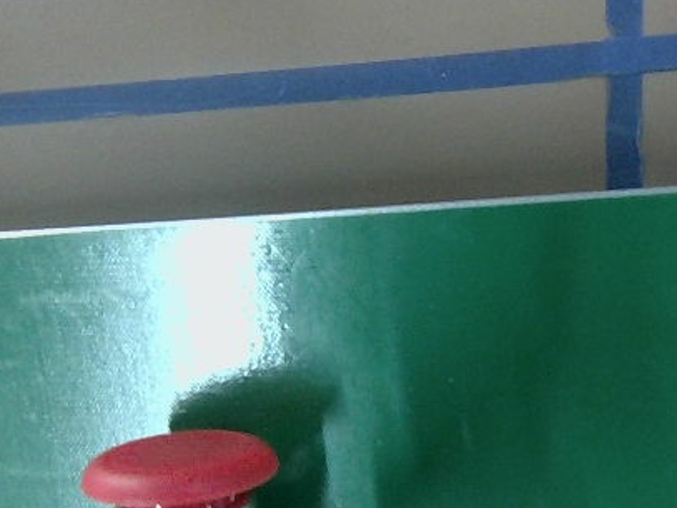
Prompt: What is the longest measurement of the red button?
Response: That's around 3.8cm.

